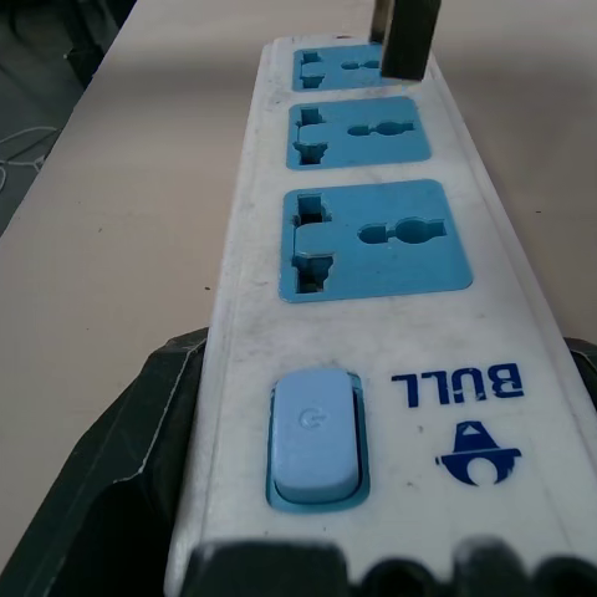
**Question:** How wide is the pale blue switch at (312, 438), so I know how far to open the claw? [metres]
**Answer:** Around 0.011 m.

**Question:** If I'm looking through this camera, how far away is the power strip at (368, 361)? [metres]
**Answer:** Around 0.072 m.

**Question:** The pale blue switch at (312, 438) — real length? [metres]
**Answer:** Around 0.017 m.

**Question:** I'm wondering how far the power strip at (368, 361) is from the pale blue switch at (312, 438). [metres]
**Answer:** Around 0.015 m.

